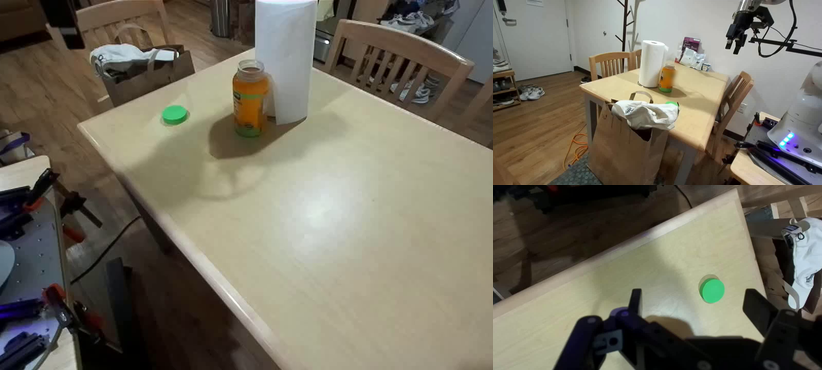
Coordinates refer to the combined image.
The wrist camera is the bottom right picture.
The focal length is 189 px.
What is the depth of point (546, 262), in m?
1.13
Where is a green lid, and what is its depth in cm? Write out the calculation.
Pixel: (713, 291)
Edges: (703, 299), (721, 281)
Size in the image = sqrt((721 - 703)**2 + (299 - 281)**2) = 25 px
Physical size ~ 6.9 cm
Distance from the camera = focal length * physical size / size in the image = 189 * 6.9 / 25 = 52.2 cm
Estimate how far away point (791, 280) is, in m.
0.51
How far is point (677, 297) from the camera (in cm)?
52.3
